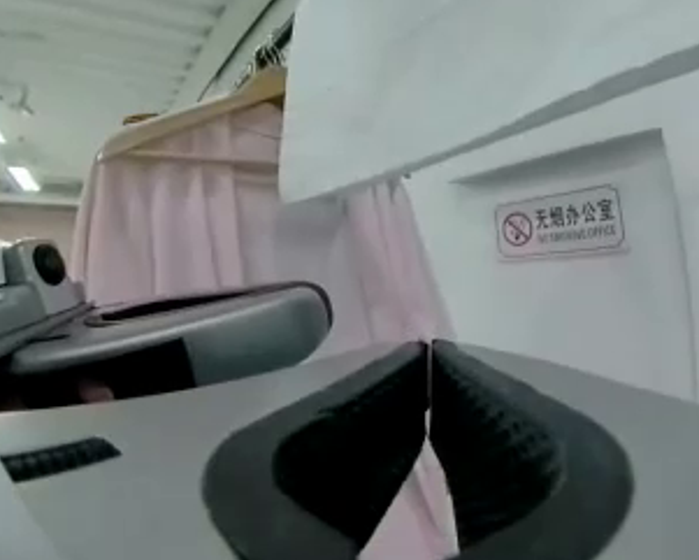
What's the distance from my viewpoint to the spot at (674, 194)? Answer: 37.3 centimetres
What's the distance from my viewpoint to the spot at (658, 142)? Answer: 37.0 centimetres
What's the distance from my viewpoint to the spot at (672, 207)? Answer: 38.6 centimetres
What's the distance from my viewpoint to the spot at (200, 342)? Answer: 11.0 centimetres
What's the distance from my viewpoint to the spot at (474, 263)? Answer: 71.4 centimetres
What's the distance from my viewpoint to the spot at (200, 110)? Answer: 40.1 centimetres
